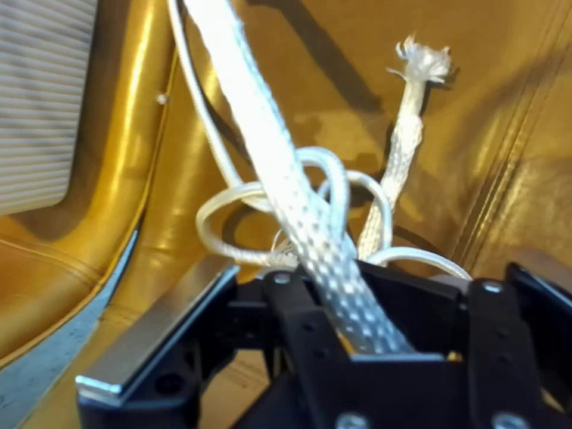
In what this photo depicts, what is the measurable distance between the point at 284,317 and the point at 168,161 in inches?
9.18

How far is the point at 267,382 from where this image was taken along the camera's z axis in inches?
4.71

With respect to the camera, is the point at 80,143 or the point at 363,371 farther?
the point at 80,143

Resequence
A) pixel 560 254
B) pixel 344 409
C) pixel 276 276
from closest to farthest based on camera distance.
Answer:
pixel 344 409, pixel 276 276, pixel 560 254

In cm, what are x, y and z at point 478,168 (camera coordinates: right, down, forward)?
(11.2, -2.7, 26.8)

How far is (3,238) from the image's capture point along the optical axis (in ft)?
1.037

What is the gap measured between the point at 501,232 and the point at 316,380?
223mm

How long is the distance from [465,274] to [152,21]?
0.259m

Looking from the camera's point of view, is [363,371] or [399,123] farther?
[399,123]

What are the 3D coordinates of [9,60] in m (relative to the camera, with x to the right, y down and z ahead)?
(-0.162, -0.090, 0.244)

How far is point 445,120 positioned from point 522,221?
0.240 ft

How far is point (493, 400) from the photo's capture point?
0.076 meters

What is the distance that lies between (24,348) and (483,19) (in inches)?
12.96

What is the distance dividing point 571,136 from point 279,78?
17.1 cm

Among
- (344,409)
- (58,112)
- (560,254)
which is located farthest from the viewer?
(58,112)

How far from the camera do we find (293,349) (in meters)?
0.092

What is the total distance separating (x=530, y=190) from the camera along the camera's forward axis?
10.33 inches

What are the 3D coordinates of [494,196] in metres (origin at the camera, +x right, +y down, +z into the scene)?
(0.122, -0.010, 0.267)

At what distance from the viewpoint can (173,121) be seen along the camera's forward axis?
307mm

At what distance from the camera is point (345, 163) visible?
28.5 centimetres

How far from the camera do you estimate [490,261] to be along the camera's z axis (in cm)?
27.0

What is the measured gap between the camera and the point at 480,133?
0.265 m
